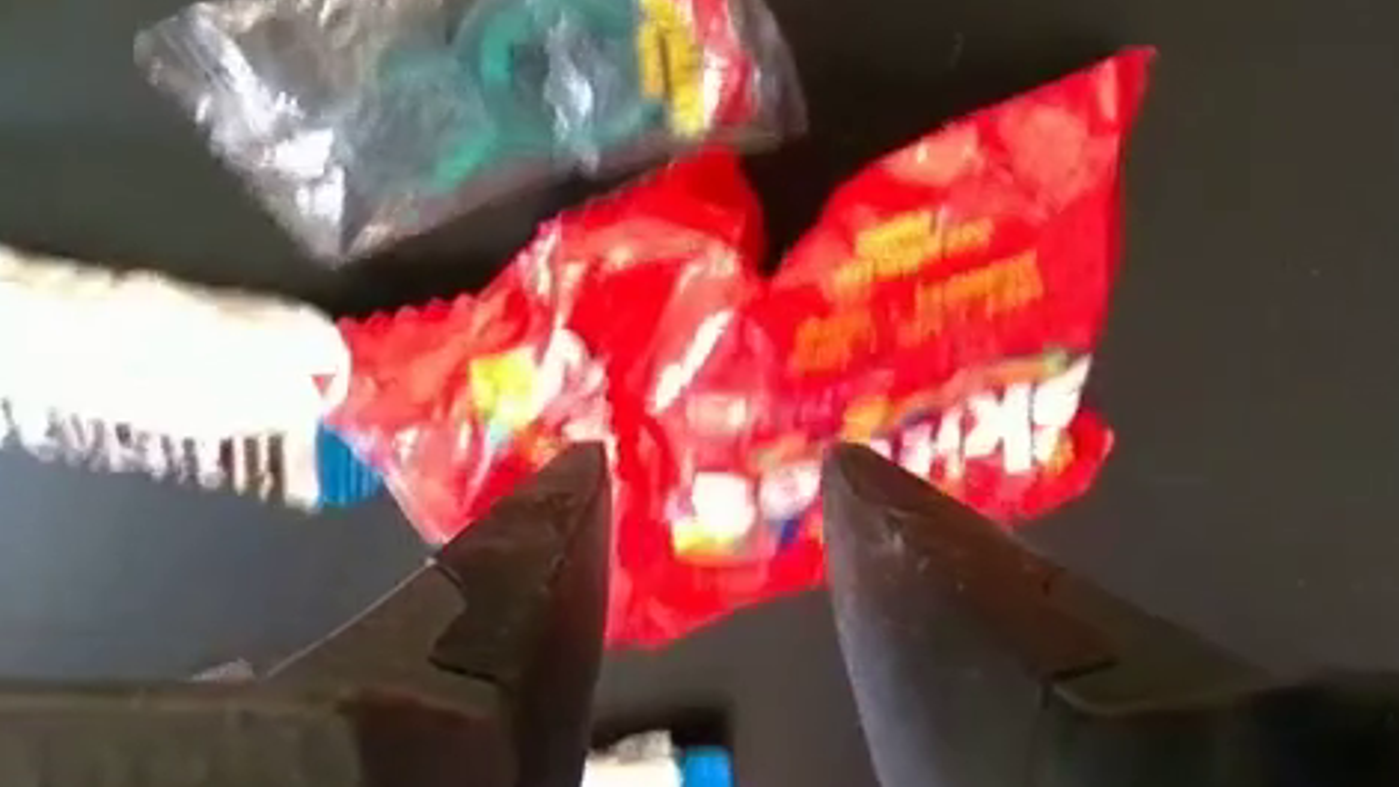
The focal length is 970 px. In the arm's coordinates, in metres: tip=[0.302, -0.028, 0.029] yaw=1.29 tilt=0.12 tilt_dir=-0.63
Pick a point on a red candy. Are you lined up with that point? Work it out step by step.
Red candy: at (824, 393)
Where the gripper would land: (724, 427)
Error right in the image ≈ 0.012 m
Error up in the image ≈ 0.005 m
Image right, in the arm's axes = (cos(yaw), sin(yaw)) = (cos(1.29), sin(1.29)) = (0.277, 0.961)
Image up, in the arm's axes = (-sin(yaw), cos(yaw)) = (-0.961, 0.277)
Move = error right * image right + error up * image up = 0.012 * (0.277, 0.961) + 0.005 * (-0.961, 0.277) = (-0.001, 0.013) m
Target = tip + move = (0.302, -0.028) + (-0.001, 0.013) = (0.301, -0.015) m
Distance to move = sqrt((-0.001)^2 + 0.013^2) = 0.013 m
Lined up (within 0.02 m)? 0.013 < 0.02, so yes
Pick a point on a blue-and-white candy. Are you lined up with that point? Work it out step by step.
Blue-and-white candy: at (54, 363)
Where the gripper would land: (724, 427)
Error right in the image ≈ -0.098 m
Error up in the image ≈ -0.002 m
Image right, in the arm's axes = (cos(yaw), sin(yaw)) = (cos(1.29), sin(1.29)) = (0.277, 0.961)
Image up, in the arm's axes = (-sin(yaw), cos(yaw)) = (-0.961, 0.277)
Move = error right * image right + error up * image up = -0.098 * (0.277, 0.961) + (-0.002) * (-0.961, 0.277) = (-0.025, -0.095) m
Target = tip + move = (0.302, -0.028) + (-0.025, -0.095) = (0.277, -0.123) m
Distance to move = sqrt((-0.025)^2 + (-0.095)^2) = 0.098 m
Lined up (within 0.02 m)? 0.098 >= 0.02, so no
